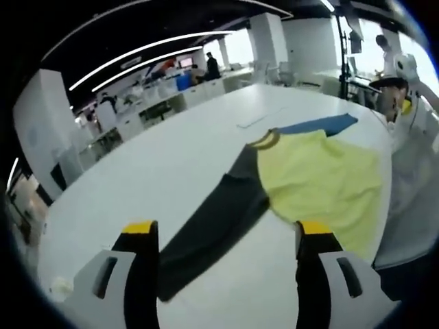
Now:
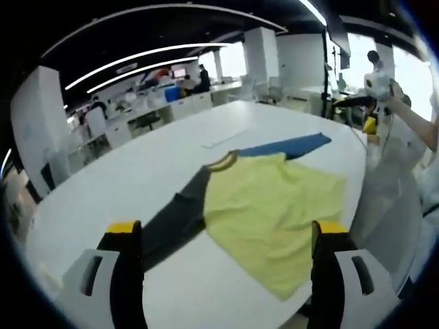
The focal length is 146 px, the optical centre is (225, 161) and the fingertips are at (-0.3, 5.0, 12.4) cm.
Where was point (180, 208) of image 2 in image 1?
[235, 190]
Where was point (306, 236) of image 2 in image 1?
[360, 207]
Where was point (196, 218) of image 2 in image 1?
[260, 196]
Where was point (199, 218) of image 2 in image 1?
[264, 197]
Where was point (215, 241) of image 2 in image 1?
[283, 218]
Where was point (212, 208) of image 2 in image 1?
[273, 186]
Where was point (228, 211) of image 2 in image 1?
[290, 187]
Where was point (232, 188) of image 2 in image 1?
[287, 164]
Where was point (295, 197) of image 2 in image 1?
[346, 170]
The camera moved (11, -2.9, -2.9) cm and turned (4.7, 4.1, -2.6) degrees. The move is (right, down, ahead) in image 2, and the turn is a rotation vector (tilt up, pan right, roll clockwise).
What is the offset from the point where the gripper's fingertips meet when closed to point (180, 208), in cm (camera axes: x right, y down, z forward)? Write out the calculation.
Match in image 1: (235, 190)
Lens distortion: too large to triangulate
Estimated depth ≈ 35.2 cm
Right of the camera ≈ -11.6 cm
Down from the camera ≈ 12.4 cm
Offset = (right, down, depth) − fingertips = (-11.6, 12.4, 35.2) − (-0.3, 5.0, 12.4) = (-11.3, 7.4, 22.8) cm
Between the fingers? no
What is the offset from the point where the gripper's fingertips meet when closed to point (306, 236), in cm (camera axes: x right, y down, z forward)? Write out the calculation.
Match in image 1: (360, 207)
Lens distortion: too large to triangulate
Estimated depth ≈ 23.6 cm
Right of the camera ≈ 16.6 cm
Down from the camera ≈ 15.6 cm
Offset = (right, down, depth) − fingertips = (16.6, 15.6, 23.6) − (-0.3, 5.0, 12.4) = (16.9, 10.6, 11.2) cm
Between the fingers? no
